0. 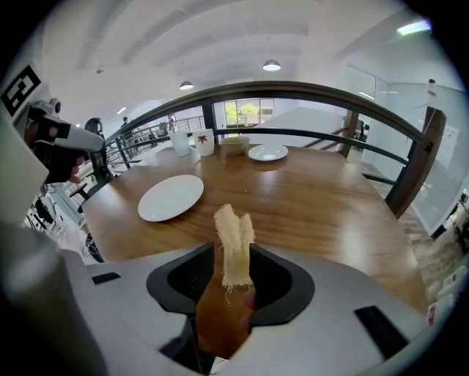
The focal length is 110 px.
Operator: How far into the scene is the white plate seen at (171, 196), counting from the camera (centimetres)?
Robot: 23cm.
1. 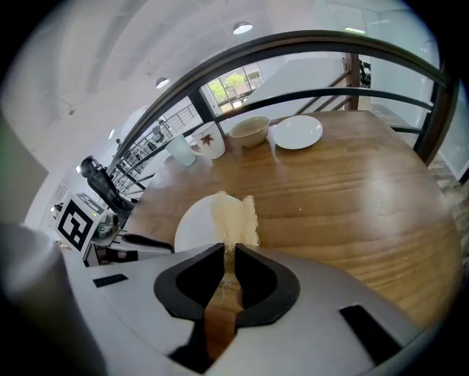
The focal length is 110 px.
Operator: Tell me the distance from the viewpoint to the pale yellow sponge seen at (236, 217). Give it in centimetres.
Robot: 12cm.
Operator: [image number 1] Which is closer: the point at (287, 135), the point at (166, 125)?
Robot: The point at (287, 135).
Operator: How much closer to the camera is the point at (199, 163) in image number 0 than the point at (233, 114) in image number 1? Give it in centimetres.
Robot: 7cm.
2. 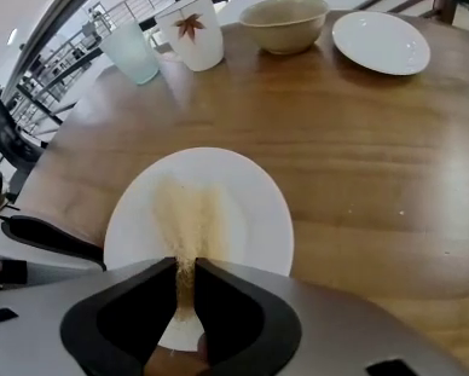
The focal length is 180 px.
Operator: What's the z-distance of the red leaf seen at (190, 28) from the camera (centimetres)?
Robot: 16cm.
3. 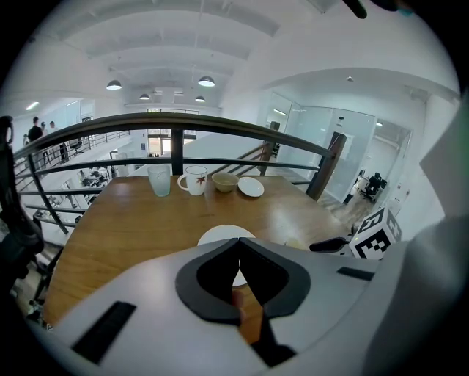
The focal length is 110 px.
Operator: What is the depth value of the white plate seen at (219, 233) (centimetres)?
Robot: 27cm.
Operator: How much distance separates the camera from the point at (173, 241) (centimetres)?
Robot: 23cm.
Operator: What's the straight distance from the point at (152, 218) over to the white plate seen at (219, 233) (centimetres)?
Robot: 20cm.
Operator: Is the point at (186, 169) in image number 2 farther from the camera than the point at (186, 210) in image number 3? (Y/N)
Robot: N.
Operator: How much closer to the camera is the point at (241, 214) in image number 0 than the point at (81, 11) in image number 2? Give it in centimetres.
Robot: 184cm.
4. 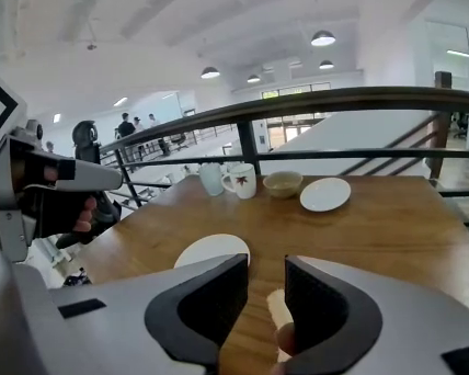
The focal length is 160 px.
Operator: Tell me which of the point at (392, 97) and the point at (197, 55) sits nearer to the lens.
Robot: The point at (392, 97).
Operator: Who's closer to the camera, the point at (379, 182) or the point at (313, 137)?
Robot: The point at (379, 182).
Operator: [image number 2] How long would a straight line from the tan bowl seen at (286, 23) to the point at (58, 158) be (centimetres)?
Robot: 43cm.
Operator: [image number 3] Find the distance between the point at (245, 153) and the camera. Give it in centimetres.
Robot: 222cm.
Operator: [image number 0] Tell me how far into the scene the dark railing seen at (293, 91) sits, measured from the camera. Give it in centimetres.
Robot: 35cm.
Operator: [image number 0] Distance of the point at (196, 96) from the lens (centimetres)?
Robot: 47cm.
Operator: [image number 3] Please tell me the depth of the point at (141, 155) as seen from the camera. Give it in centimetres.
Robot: 384cm.
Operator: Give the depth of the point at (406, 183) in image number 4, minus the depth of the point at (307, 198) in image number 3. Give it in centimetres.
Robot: -21cm.
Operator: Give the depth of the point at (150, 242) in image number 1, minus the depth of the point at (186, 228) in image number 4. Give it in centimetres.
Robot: -28cm.
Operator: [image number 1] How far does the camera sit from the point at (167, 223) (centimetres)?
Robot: 25cm.
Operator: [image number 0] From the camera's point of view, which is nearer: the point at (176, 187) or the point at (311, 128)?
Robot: The point at (176, 187).
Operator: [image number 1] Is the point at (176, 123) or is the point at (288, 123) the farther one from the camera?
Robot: The point at (176, 123).
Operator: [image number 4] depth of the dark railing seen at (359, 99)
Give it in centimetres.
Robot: 39cm.
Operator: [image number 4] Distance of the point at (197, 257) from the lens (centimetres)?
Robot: 34cm.
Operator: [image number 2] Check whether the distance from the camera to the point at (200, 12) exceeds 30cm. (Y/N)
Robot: N.
